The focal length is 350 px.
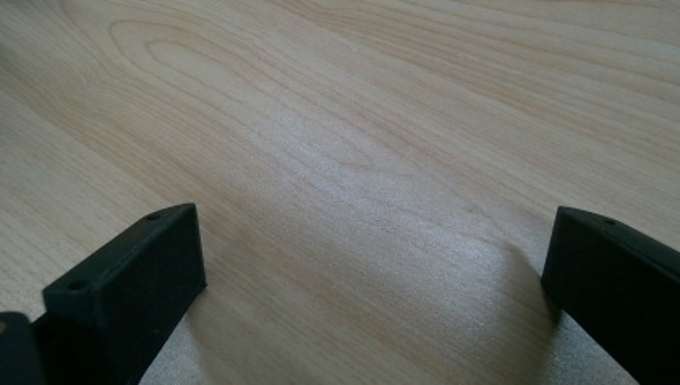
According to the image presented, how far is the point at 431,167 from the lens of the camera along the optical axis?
0.11 meters

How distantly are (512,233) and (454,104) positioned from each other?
4.8 cm

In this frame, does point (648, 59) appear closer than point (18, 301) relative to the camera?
No

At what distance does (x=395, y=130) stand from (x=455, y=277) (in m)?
0.05

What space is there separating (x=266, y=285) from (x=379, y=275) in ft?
0.10

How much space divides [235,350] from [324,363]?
0.88 inches

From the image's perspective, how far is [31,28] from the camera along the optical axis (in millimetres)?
139

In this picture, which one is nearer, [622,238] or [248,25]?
[622,238]

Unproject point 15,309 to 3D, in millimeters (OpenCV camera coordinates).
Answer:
(-84, 30, 90)

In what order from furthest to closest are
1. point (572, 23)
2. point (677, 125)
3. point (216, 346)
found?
point (572, 23) → point (677, 125) → point (216, 346)

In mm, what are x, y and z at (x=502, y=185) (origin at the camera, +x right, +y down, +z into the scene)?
(50, -2, 108)

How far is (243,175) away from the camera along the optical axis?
0.358 feet

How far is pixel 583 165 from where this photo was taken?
11.2cm

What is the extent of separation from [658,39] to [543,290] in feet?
0.39

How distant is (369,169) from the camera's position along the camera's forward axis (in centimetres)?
11.0

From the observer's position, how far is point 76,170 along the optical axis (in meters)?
0.11

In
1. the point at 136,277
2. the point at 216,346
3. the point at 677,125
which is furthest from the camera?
the point at 677,125

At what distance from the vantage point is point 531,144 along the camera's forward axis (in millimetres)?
115

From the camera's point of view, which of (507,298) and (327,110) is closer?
(507,298)

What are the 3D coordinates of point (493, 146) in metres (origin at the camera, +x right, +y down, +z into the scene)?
(0.050, -0.015, 0.115)

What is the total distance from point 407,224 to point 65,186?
4.13 inches

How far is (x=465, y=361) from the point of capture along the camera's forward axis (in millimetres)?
87

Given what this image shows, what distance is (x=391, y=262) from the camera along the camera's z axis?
0.10 metres
